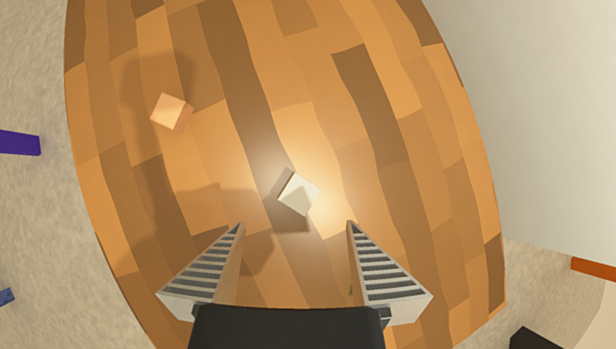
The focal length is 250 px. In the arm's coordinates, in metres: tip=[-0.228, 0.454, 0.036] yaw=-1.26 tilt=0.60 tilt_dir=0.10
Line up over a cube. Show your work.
Cube: at (298, 194)
Where the gripper would land if lowered straight down: (286, 204)
Error right in the image: about 0.011 m
Error up in the image: about 0.013 m
Image right, in the arm's axes = (cos(yaw), sin(yaw)) = (cos(-1.26), sin(-1.26)) = (0.306, -0.952)
Image up, in the arm's axes = (-sin(yaw), cos(yaw)) = (0.952, 0.306)
Move = error right * image right + error up * image up = 0.011 * (0.306, -0.952) + 0.013 * (0.952, 0.306) = (0.016, -0.006) m
New position = tip + move = (-0.228, 0.454) + (0.016, -0.006) = (-0.212, 0.448) m
Length of the move = sqrt(0.016^2 + (-0.006)^2) = 0.017 m
Lined up before the move (within 0.02 m)? 0.017 < 0.02, so yes
